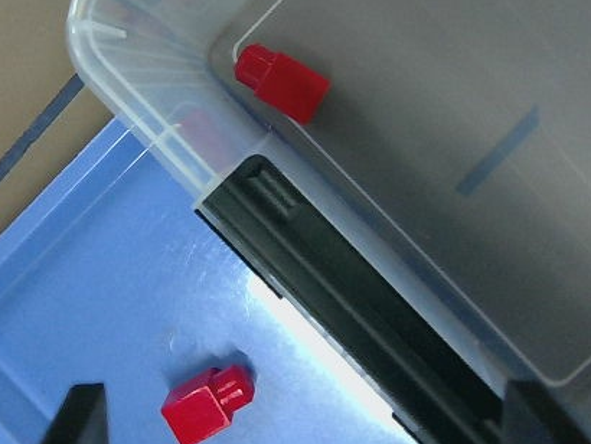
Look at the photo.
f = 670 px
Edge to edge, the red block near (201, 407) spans 1.5 in.
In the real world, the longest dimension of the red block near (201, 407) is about 2.4 in.
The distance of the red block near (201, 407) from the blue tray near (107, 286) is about 4.1 in.
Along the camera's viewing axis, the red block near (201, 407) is 16.9 in out.
